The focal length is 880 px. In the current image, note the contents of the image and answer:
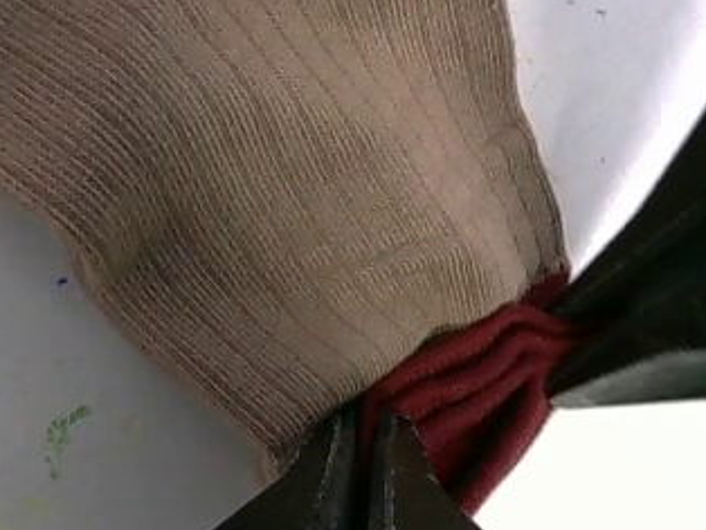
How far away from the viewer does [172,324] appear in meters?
0.122

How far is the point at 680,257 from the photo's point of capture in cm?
13.6

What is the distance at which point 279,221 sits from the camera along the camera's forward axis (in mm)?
128

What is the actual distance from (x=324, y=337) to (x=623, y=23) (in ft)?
0.317

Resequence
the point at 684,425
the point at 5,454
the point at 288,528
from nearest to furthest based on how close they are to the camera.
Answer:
the point at 288,528
the point at 5,454
the point at 684,425

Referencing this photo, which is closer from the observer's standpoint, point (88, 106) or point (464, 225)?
point (88, 106)

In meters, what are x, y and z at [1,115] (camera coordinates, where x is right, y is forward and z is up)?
(-0.040, 0.104, 0.017)

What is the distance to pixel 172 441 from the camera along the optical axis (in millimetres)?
131

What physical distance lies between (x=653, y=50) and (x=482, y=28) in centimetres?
6.3

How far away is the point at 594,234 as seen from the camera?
0.623ft

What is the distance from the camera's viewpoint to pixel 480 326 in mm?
151

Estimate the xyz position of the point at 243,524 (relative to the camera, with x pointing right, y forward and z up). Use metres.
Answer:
(-0.012, 0.093, -0.028)

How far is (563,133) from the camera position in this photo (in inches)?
6.90

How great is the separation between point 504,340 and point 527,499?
59 millimetres

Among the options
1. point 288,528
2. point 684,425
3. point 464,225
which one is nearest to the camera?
point 288,528

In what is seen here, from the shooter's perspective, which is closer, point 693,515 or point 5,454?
point 5,454

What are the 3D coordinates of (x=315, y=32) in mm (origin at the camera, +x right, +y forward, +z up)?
(-5, 129, 33)

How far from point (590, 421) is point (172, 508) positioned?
11.1 centimetres

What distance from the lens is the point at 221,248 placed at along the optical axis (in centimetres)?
12.4

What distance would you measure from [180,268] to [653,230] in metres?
0.072

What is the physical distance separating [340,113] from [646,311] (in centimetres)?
5.8

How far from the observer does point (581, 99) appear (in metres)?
0.177

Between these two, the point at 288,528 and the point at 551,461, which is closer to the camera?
the point at 288,528
